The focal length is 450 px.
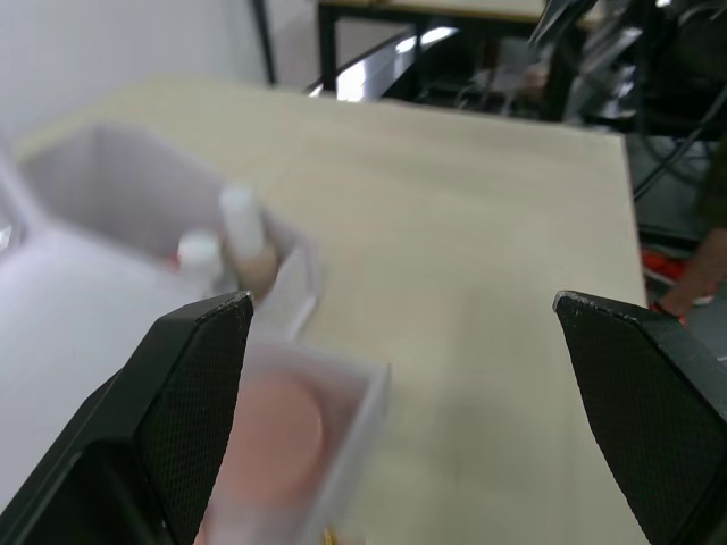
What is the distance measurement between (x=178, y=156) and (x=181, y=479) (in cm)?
31.4

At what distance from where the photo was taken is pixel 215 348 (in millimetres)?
79

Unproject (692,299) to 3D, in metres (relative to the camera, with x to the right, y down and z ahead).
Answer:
(0.878, 0.089, 1.174)

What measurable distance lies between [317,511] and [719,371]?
0.142 meters

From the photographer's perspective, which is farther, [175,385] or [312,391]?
[312,391]

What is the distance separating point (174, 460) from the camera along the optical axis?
0.064m

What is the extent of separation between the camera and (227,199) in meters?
0.295

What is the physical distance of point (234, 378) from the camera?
0.290ft

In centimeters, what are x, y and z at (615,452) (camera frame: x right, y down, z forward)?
(4.5, 3.3, 7.8)

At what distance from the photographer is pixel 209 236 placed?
271 mm

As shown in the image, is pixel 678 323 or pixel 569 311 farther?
pixel 569 311

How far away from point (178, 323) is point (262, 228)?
0.830 ft

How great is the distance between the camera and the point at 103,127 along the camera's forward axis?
34.6cm

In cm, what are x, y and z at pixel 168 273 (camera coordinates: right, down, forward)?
(-10.4, 0.4, 24.0)

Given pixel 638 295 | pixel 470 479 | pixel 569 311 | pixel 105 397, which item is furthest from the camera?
pixel 638 295

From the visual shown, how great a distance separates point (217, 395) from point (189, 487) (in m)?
0.016

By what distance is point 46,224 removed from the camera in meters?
0.255

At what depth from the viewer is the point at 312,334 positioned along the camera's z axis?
1.186ft

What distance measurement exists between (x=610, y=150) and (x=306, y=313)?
1.595 ft

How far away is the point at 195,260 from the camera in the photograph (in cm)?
26.2

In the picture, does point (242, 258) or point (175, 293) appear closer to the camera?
point (175, 293)

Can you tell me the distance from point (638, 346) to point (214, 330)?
71mm

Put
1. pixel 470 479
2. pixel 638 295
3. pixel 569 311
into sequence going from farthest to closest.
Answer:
pixel 638 295
pixel 470 479
pixel 569 311
